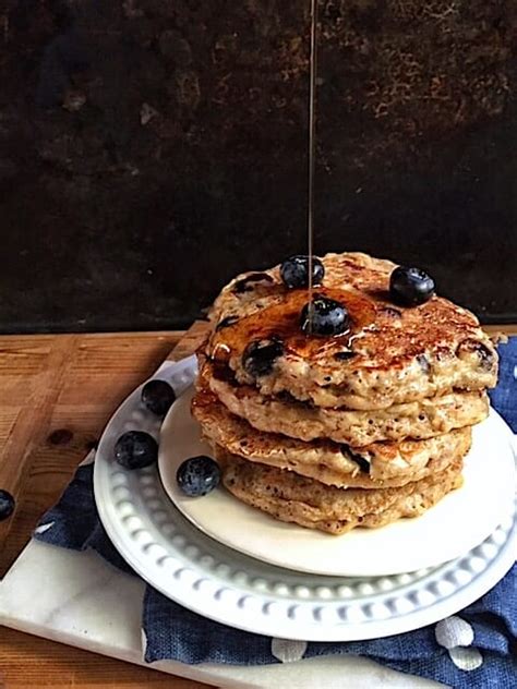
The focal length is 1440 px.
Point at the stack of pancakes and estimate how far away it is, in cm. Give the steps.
Pixel: (340, 397)
Edges: (199, 388), (487, 408)
Size in pixels = sqrt((487 - 199)^2 + (408 - 388)^2) = 289 px
True size: about 10.2 cm
Depth = focal length * true size / size in pixels = 1440 * 10.2 / 289 = 50.8 cm
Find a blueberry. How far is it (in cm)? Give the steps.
Pixel: (324, 317)
Edges: (301, 315), (349, 318)
Size in pixels = sqrt((349 - 301)^2 + (318 - 315)^2) = 48 px
True size: about 1.7 cm
Depth = focal length * true size / size in pixels = 1440 * 1.7 / 48 = 51.0 cm
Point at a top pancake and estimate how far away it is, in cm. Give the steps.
Pixel: (358, 353)
Edges: (212, 321), (495, 360)
Size in pixels = sqrt((495 - 212)^2 + (360 - 321)^2) = 286 px
True size: about 10.2 cm
Depth = focal length * true size / size in pixels = 1440 * 10.2 / 286 = 51.4 cm
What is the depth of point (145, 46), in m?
0.67
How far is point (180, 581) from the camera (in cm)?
50.4
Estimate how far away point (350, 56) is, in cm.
67.7
